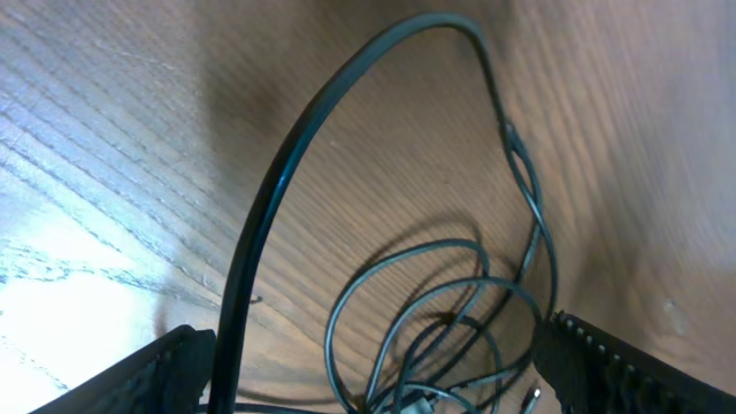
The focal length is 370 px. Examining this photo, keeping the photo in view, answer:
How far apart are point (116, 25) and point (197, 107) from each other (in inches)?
1.48

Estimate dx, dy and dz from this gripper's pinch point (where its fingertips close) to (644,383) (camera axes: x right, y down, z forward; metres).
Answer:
(0.047, -0.004, -0.033)

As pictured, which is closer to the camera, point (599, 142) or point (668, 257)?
point (599, 142)

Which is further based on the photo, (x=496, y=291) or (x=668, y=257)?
(x=668, y=257)

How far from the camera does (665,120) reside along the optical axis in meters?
0.298

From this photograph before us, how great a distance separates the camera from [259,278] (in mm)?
190

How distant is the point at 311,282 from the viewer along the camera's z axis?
203mm

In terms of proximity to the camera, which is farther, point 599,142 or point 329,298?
point 599,142

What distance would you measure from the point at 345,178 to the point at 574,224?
0.645 ft

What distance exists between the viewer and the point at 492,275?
0.264 metres

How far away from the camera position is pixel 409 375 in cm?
25.8

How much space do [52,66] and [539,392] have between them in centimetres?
40.6

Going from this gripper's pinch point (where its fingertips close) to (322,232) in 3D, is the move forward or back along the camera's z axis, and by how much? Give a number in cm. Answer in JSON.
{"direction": "forward", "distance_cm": 10.1}

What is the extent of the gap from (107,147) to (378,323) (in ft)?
0.553

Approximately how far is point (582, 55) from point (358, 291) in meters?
0.206

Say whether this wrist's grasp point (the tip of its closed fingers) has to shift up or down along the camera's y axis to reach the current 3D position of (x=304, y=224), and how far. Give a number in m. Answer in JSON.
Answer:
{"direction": "up", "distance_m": 0.025}

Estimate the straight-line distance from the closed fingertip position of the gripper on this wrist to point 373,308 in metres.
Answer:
0.134

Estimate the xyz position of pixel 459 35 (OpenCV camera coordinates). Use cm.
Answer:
(4.6, -9.1, 19.6)

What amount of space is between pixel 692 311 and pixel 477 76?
0.439 meters

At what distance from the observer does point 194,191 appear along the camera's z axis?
163mm

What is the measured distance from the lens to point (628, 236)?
325 mm

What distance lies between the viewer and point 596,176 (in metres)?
0.281

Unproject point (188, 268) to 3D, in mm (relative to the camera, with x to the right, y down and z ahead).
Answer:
(-85, 28, 172)

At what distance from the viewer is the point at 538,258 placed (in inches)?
11.05

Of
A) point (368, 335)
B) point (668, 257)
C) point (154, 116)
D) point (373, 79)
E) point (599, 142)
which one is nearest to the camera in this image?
point (154, 116)

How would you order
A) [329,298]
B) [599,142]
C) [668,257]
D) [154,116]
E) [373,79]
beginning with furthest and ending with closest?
[668,257] > [599,142] > [329,298] > [373,79] > [154,116]

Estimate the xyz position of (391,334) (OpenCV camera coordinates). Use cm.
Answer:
(1.3, 8.1, 23.9)
